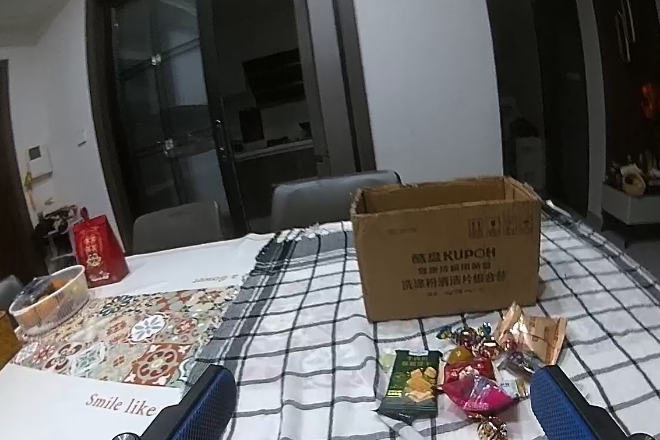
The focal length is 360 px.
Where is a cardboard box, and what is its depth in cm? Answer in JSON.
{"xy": [453, 246], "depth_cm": 42.6}
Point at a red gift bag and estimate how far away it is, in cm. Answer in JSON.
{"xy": [97, 249], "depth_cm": 73.7}
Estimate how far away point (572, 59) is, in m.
2.391
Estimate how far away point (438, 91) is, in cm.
145.7
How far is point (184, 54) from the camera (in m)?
1.439
